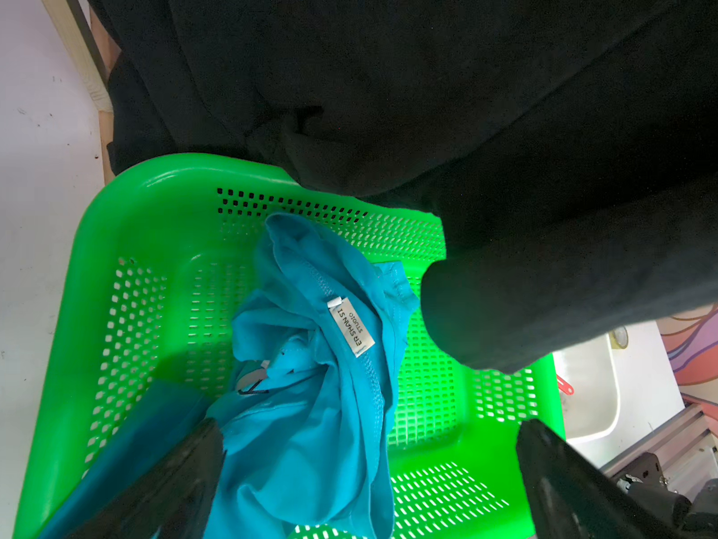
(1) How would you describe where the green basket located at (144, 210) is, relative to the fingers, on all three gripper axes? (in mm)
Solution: 142mm left, 30mm up and 125mm forward in the hand's frame.
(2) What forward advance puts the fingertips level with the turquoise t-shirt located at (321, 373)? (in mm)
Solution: That'd be 95mm.
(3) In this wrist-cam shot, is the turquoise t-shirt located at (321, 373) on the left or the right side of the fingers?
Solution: My answer: left.
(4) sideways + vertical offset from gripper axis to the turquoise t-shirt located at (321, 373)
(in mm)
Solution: The sideways and vertical offset from the gripper's axis to the turquoise t-shirt located at (321, 373) is 32mm left and 71mm down.
